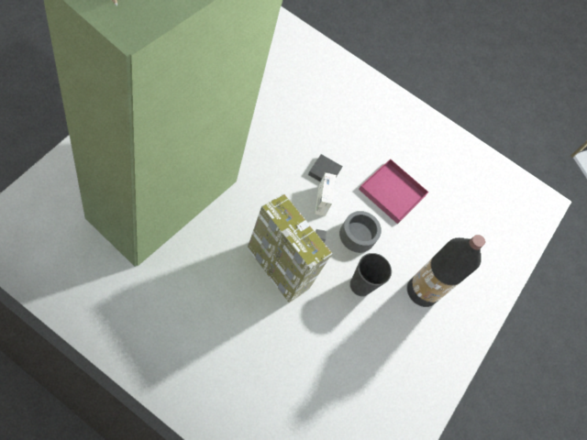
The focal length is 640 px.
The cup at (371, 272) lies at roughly 1.60 metres from the camera.
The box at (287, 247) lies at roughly 1.40 metres from the camera.
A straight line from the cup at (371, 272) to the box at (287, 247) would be 0.30 metres long.
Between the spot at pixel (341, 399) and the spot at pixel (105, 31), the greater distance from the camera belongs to the spot at pixel (341, 399).
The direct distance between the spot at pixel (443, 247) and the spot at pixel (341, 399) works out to 0.42 metres.
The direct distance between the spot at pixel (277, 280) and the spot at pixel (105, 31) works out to 0.82 metres.
